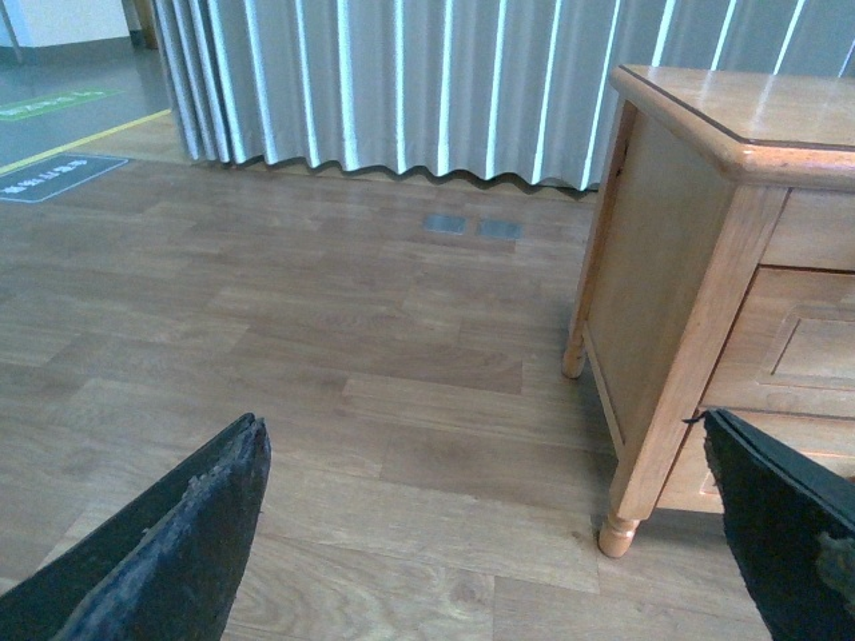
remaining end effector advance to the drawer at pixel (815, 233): 30 centimeters.
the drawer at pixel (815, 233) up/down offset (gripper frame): Down: 7 centimeters.
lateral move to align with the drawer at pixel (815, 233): Right: 28 centimeters.
